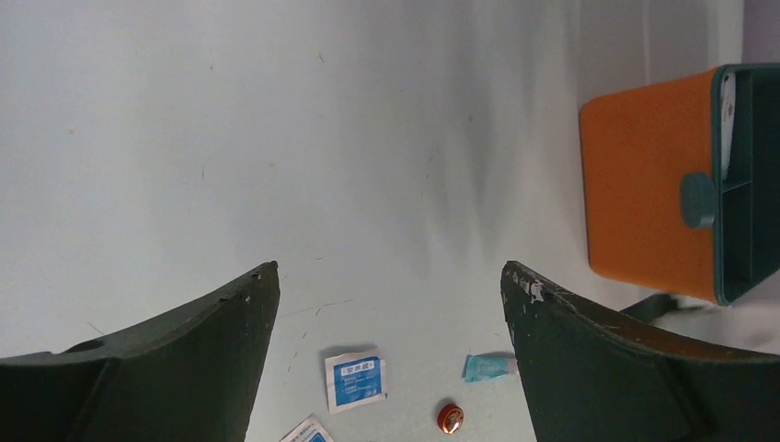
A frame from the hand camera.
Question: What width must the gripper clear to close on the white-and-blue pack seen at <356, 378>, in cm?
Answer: The white-and-blue pack seen at <356, 378> has a width of 4.8 cm.

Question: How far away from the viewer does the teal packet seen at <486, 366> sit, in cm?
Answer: The range from the camera to the teal packet seen at <486, 366> is 38.5 cm.

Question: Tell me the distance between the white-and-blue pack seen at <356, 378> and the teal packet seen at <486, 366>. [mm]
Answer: The 3D distance between the white-and-blue pack seen at <356, 378> and the teal packet seen at <486, 366> comes to 140 mm.

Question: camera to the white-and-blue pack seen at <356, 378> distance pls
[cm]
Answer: From where the picture was taken, the white-and-blue pack seen at <356, 378> is about 31.3 cm away.

